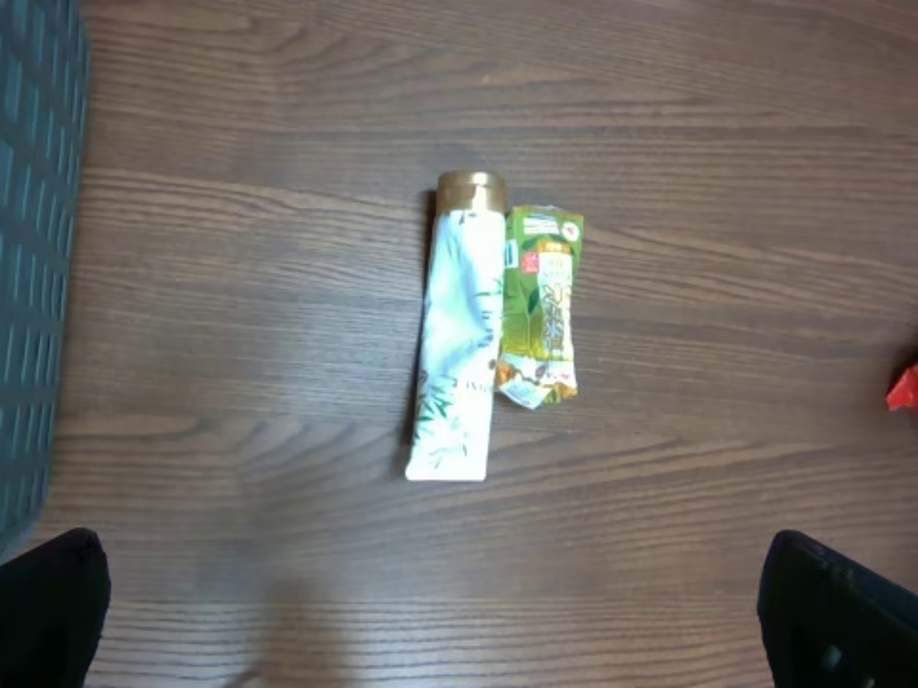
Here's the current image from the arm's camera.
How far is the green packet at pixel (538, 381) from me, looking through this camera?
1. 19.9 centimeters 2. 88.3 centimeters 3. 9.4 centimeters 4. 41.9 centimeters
4
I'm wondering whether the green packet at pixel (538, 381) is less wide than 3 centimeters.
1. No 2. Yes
1
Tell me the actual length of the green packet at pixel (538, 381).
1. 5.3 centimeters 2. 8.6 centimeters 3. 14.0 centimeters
3
